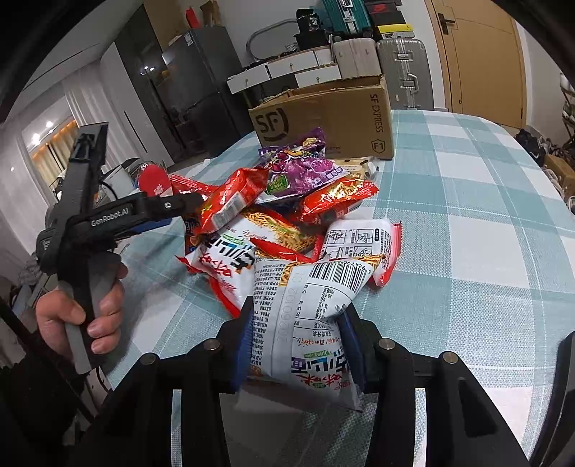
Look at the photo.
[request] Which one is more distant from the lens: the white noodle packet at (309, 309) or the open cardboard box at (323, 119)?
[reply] the open cardboard box
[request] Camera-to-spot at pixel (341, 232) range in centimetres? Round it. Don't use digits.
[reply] sixteen centimetres
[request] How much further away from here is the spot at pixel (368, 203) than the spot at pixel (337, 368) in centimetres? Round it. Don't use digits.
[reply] twelve centimetres
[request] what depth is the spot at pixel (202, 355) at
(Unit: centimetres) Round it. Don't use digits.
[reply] seven centimetres
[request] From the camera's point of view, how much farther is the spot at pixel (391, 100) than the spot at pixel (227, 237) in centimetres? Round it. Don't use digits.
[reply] one hundred ten centimetres
